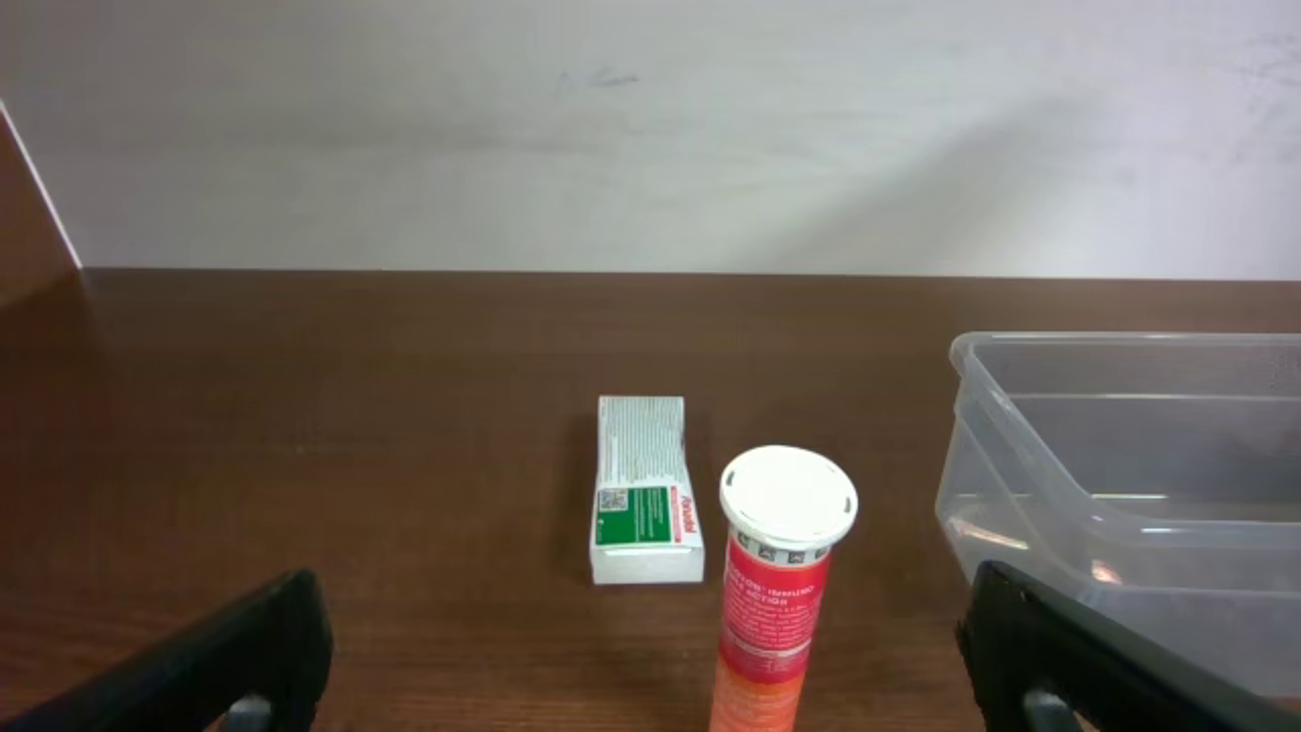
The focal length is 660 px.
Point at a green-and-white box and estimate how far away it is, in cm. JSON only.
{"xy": [647, 545], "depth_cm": 29.4}
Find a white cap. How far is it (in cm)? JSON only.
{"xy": [787, 495], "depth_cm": 16.2}
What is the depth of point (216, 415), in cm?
42.1
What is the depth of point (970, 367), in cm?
29.5
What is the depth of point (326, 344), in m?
0.501
